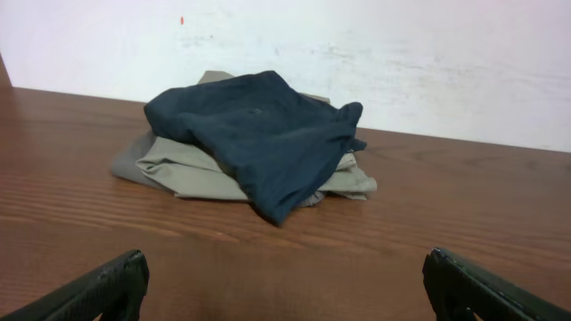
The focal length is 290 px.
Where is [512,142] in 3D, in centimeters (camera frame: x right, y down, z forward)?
(50.7, -4.1, 64.3)

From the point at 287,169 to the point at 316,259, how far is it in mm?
106

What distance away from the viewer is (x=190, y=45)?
0.542 m

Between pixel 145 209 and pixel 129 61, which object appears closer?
pixel 145 209

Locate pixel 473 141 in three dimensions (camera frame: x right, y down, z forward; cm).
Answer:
(41.6, -4.3, 64.3)

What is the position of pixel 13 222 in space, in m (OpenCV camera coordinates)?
(-0.289, 0.066, 0.309)

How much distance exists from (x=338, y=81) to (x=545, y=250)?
40.7 cm

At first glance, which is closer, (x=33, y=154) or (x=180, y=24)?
(x=33, y=154)

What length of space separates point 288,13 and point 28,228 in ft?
1.560

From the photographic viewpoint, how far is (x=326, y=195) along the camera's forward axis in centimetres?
41.3

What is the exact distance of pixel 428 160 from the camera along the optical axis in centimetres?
54.4

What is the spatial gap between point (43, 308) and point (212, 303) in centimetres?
22.4

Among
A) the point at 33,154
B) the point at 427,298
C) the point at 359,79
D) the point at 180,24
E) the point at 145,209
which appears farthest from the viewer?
the point at 359,79

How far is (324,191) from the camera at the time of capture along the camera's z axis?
1.269 ft

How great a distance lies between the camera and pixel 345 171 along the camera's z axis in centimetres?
40.5

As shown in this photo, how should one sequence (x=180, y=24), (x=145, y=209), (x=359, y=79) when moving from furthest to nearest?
(x=359, y=79) → (x=180, y=24) → (x=145, y=209)

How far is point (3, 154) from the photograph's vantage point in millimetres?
405

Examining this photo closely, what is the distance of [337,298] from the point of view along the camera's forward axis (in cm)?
27.8

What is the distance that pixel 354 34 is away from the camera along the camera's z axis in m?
0.528

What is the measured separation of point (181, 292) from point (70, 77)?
1.783ft

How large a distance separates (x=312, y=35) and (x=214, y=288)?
0.446 meters

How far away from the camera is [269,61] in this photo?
55.5cm

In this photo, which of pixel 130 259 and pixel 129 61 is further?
pixel 129 61
